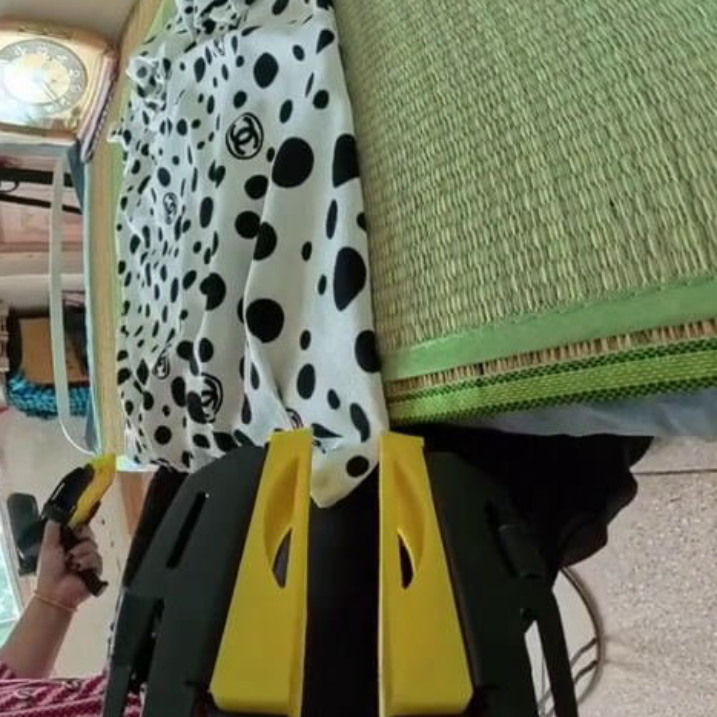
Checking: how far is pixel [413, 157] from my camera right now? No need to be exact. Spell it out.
Nineteen centimetres.
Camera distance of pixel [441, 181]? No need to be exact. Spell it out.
Seventeen centimetres.
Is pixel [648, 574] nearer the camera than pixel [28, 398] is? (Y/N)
Y.
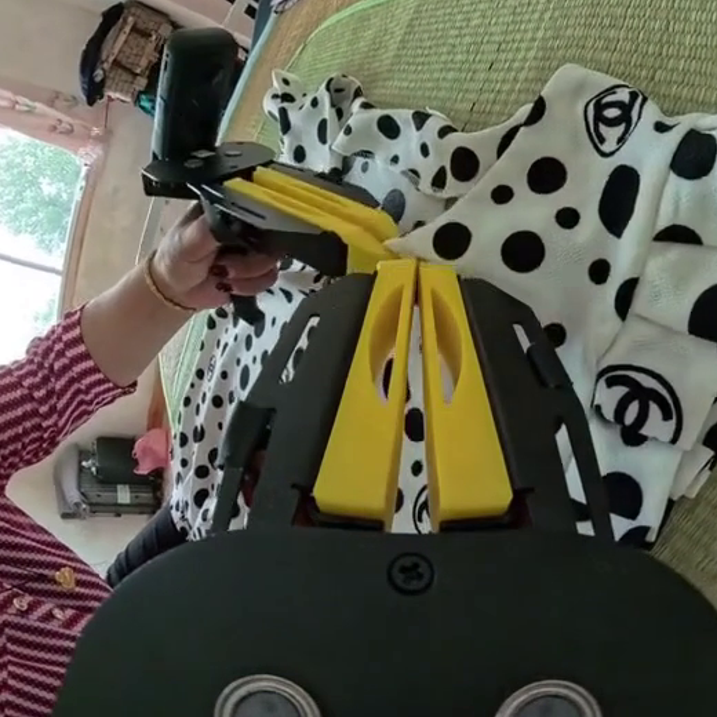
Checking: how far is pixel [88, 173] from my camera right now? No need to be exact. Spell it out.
One hundred ninety-eight centimetres.
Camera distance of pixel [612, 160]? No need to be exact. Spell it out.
Twelve centimetres.
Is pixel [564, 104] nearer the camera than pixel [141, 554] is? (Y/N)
Y.
